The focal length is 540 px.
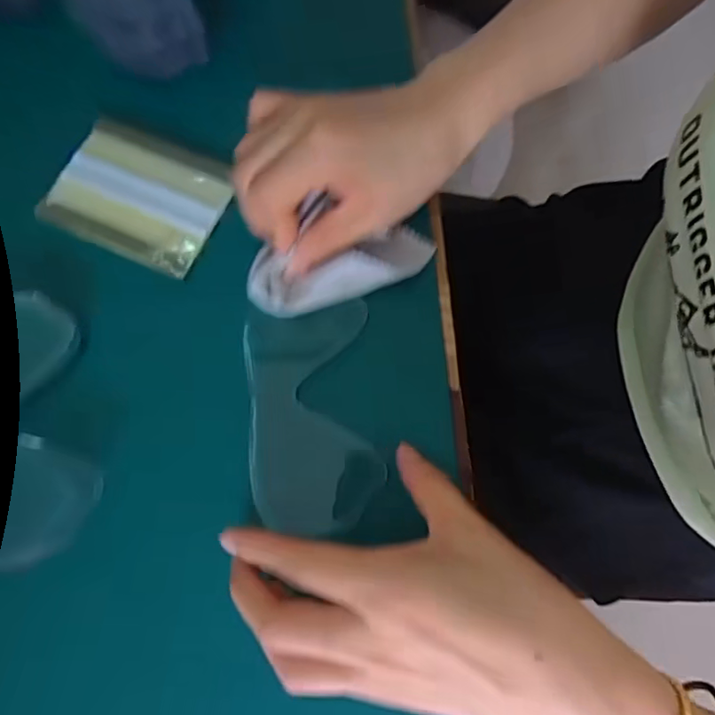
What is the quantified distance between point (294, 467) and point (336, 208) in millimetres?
134

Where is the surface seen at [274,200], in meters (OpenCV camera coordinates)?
(-0.041, -0.077, 0.268)

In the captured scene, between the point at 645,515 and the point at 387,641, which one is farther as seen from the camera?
the point at 645,515

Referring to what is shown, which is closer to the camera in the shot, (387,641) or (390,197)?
(387,641)

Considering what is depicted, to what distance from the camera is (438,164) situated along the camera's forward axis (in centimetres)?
28.0

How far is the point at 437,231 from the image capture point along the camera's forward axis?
0.320 m

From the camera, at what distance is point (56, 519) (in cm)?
26.4

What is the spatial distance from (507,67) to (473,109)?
0.034 m

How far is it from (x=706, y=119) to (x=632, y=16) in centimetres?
13.0

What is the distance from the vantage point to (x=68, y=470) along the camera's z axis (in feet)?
0.893

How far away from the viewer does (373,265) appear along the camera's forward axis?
294mm

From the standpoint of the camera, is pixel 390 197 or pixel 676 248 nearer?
pixel 676 248

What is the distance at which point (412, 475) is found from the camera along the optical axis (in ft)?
0.843

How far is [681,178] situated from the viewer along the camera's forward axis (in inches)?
8.62

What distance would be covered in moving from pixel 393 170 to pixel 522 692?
0.757 feet

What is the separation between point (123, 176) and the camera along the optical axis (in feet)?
1.056

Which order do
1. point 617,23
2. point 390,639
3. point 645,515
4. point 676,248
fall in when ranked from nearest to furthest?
1. point 390,639
2. point 676,248
3. point 617,23
4. point 645,515

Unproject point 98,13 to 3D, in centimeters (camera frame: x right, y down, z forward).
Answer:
(-15.0, -19.8, 31.4)

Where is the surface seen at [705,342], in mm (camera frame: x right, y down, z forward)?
(134, -6, 210)

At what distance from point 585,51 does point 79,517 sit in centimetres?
36.6

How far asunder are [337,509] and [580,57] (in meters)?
0.283

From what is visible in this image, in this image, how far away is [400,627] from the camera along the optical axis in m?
0.198

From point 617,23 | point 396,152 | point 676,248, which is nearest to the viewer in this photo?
point 676,248
